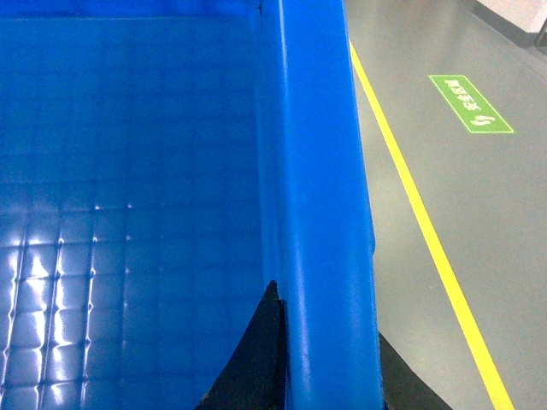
Operator: what depth is the spot at 345,162 at
Robot: Somewhere near 2.7 in.
Operator: what depth is the spot at 247,370 at
Robot: Somewhere near 2.4 in.
Operator: what depth is the spot at 145,187 at
Robot: Somewhere near 9.0 in.
Operator: what depth is the spot at 111,299 at
Robot: Somewhere near 8.2 in.
Operator: what depth is the spot at 49,145 at
Robot: Somewhere near 9.2 in.
Operator: what depth is the spot at 316,263 at
Robot: Somewhere near 2.6 in.
Operator: For the log: distance between the spot at 131,145 and the spot at 345,162?
Robot: The distance is about 8.0 in.
Operator: Can you tell how far the spot at 131,145 is from the camera?
Robot: Its depth is about 9.2 in.
